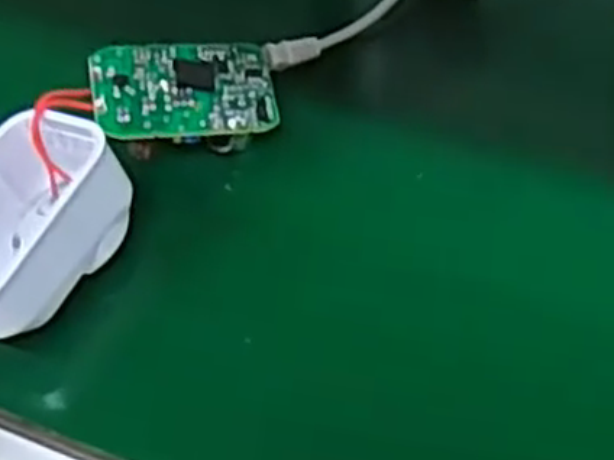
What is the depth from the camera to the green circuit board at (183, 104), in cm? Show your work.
Edge pixels: (91, 100), (277, 100)
Actual span across the view ≈ 6.4 cm
Apparent span = 277 - 91 = 186 px
Focal length ≈ 1020 px
Distance from the camera = focal length · actual span / apparent span = 1020 · 6.4 / 186 = 35.1 cm
